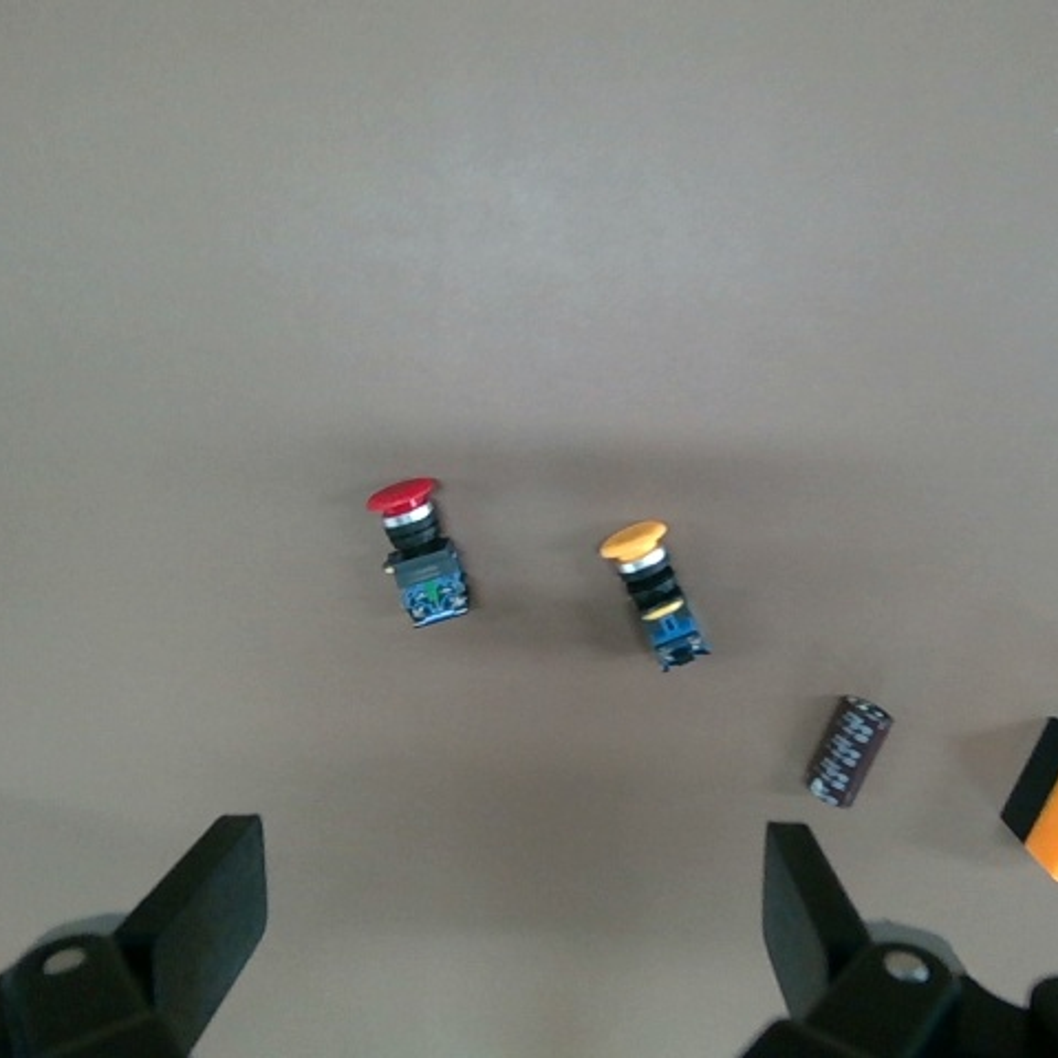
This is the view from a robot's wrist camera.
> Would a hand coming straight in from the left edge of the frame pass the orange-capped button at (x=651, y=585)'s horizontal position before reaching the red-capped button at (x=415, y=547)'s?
no
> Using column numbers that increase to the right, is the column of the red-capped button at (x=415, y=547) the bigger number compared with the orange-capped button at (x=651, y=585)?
no
